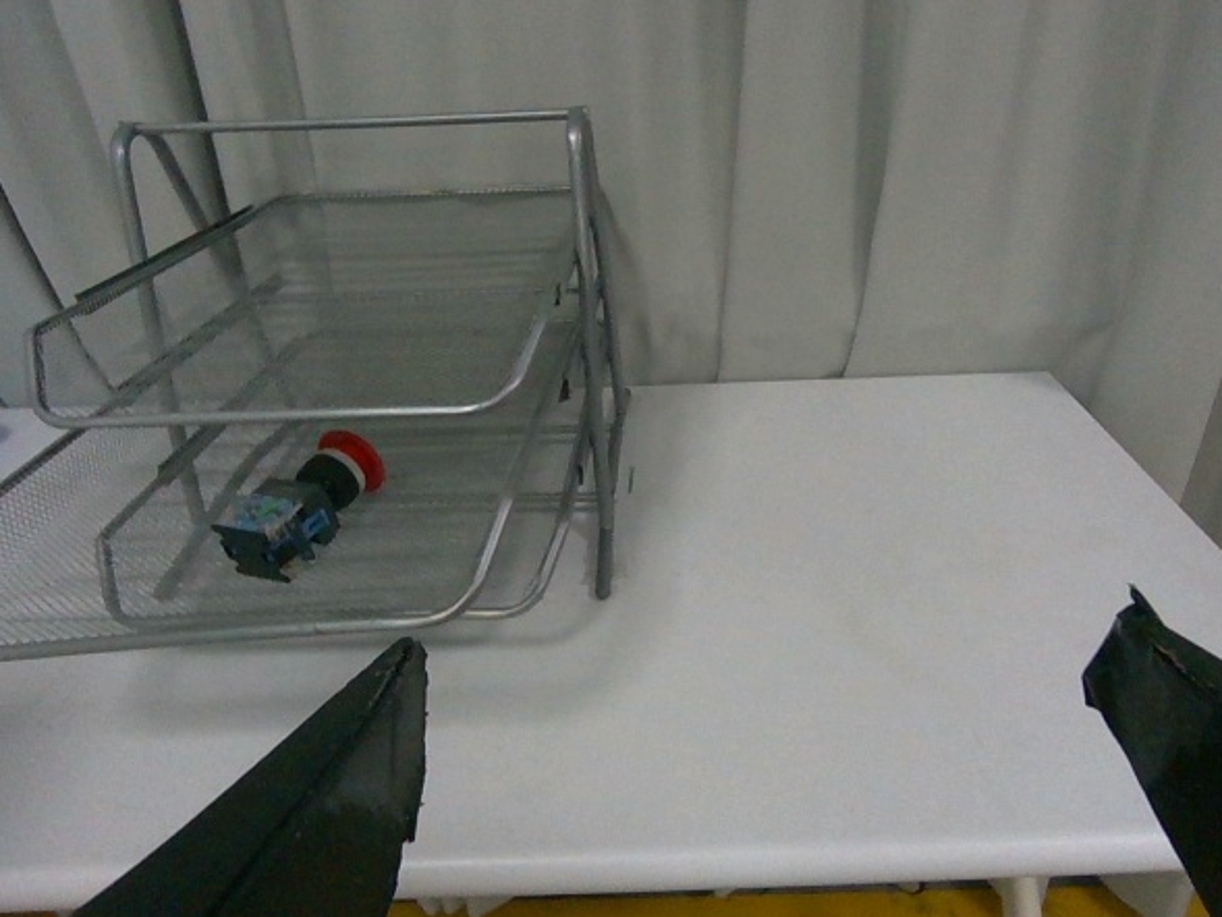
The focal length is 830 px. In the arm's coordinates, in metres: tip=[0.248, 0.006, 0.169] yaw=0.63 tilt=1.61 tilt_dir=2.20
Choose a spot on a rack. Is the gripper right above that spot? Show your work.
Rack: at (592, 320)
Spot straight below the gripper: below the image
Gap right in the image ≈ -0.054 m
Gap up in the image ≈ 0.392 m
Image right, in the arm's axes = (cos(yaw), sin(yaw)) = (cos(0.63), sin(0.63)) = (0.808, 0.589)
Image up, in the arm's axes = (-sin(yaw), cos(yaw)) = (-0.589, 0.808)
Move = gap right × image right + gap up × image up = -0.054 × (0.808, 0.589) + 0.392 × (-0.589, 0.808) = (-0.275, 0.285) m
Target = tip + move = (0.248, 0.006) + (-0.275, 0.285) = (-0.027, 0.291) m
Length of the move = √((-0.275)² + 0.285²) = 0.396 m
Lined up (within 0.02 m)? 0.396 ≥ 0.02, so no
